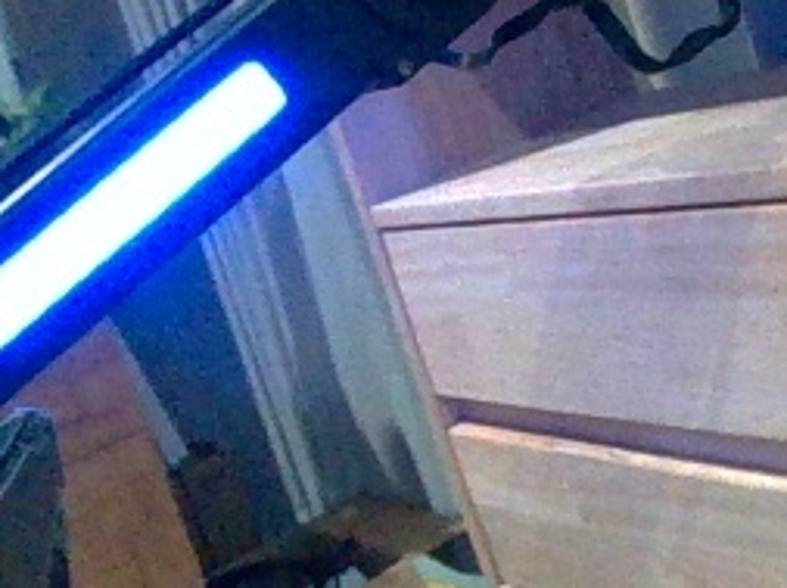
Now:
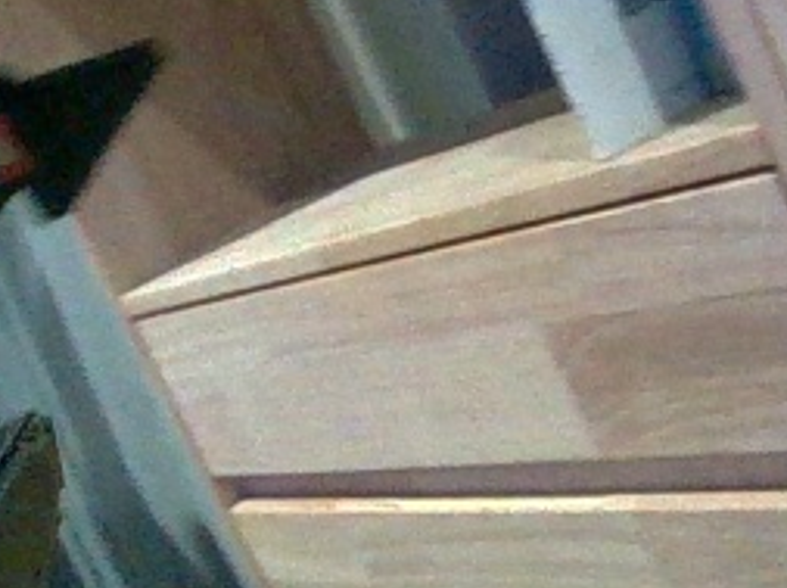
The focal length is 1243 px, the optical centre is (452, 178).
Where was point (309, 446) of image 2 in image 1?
[539, 382]
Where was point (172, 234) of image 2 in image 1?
[429, 153]
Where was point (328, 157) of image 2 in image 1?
[600, 93]
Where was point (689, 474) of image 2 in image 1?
out of view
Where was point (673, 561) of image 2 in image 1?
out of view
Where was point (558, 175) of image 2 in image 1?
out of view
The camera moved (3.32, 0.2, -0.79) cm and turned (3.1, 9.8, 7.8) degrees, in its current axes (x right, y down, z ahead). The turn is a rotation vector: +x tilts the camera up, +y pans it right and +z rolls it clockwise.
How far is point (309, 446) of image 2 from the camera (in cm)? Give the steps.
Same point in image 1: (539, 382)
Lens distortion: small
Corrected for the turn = (539, 382) rotated by (-3.1, -9.8, -7.8) degrees = (358, 453)
Parallax in x = 358 - 309 = 49 px
Pixels from centre = 358 - 452 = -94 px
Depth = (focal length * move right - pixels from centre * move ahead) / parallax = (1243 * 3.32 - (-94) * (-0.79)) / 49 = (4126.76 - 74.26) / 49 = 4052.5 / 49 = 82.7 cm
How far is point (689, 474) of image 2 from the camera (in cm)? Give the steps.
Same point in image 1: out of view, so can't triangulate
Depth by eye: about 61.6 cm
